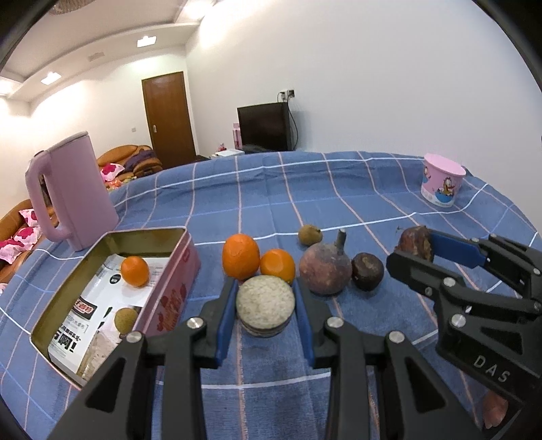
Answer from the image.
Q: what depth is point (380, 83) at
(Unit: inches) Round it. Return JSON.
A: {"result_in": 32}
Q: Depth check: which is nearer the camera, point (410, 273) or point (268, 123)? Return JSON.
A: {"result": "point (410, 273)"}
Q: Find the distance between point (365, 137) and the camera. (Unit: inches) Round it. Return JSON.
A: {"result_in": 43}
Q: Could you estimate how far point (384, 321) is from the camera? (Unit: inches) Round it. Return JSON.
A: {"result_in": 6}
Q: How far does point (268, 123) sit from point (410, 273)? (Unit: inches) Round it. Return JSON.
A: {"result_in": 70}
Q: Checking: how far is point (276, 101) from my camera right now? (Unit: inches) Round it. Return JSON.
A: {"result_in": 64}
